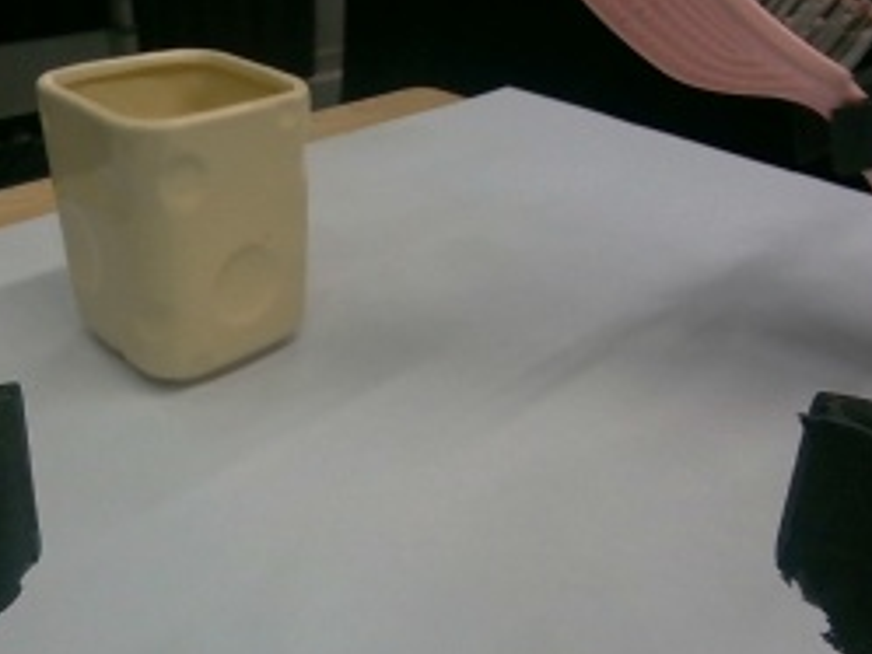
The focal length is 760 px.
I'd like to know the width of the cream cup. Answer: 9.8cm
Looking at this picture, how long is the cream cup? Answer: 13.7cm
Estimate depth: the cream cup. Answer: 26.1cm
